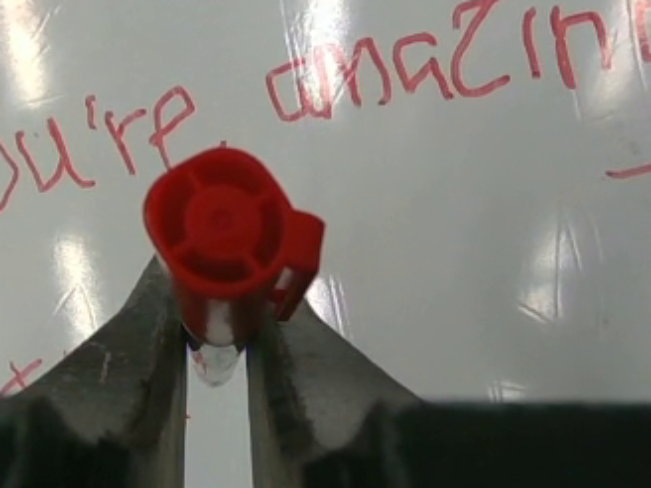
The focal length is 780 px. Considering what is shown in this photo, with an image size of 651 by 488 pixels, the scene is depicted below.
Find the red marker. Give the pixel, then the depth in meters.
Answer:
[229, 229], 0.068 meters

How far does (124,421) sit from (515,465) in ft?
0.15

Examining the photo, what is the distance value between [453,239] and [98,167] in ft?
0.39

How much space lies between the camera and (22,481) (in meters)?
0.04

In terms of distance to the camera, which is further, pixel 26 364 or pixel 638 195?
pixel 26 364

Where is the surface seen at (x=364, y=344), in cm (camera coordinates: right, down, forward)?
(1.2, 3.1, 25.5)

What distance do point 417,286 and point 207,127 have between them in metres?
0.08

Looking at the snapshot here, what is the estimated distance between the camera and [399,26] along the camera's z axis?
0.774ft

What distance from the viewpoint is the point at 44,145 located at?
25.5 cm

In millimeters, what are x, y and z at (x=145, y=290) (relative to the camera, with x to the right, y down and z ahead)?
(-28, 7, 119)

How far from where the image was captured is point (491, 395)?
0.25 meters

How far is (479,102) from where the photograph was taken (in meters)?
0.24

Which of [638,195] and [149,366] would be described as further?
[638,195]

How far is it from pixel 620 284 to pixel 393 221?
0.07 m

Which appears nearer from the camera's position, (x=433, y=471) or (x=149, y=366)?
(x=433, y=471)

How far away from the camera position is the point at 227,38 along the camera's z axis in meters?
0.24

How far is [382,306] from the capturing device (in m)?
0.25

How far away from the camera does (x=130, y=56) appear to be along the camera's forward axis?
0.808ft
